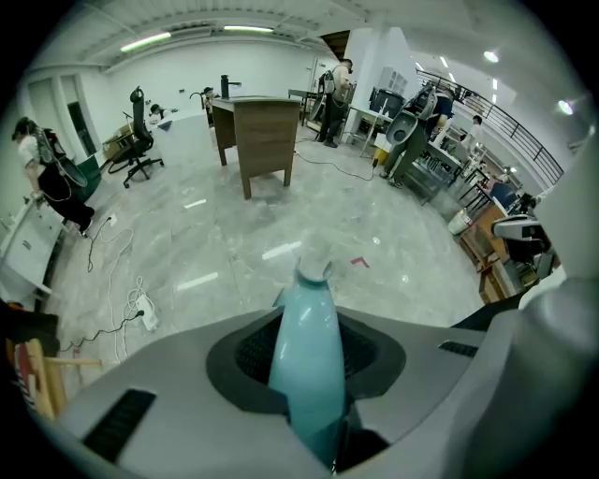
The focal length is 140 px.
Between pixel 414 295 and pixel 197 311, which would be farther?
pixel 414 295

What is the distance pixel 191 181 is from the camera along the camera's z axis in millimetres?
1196

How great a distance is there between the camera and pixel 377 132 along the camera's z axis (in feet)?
6.57

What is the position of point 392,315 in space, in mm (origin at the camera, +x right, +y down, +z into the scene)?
(587, 501, 740)

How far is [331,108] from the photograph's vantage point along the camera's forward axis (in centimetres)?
180.2

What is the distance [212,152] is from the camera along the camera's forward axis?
1.59 metres

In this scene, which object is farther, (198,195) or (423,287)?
(198,195)

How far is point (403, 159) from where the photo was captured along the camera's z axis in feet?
4.92

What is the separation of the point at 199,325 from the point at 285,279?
1.766ft

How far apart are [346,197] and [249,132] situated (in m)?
1.03

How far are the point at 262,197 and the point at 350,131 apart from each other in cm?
247.8

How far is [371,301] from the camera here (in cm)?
78.3

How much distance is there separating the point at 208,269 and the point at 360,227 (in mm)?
1160

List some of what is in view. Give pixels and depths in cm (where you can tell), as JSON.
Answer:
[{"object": "teal handle", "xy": [308, 365]}, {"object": "brown cabinet", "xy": [263, 132], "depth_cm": 78.7}]

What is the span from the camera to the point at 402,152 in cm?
153.1

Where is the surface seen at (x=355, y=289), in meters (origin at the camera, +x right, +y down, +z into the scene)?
(0.340, 0.326, 0.819)

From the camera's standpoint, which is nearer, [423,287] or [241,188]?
[423,287]

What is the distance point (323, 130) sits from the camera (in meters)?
2.17
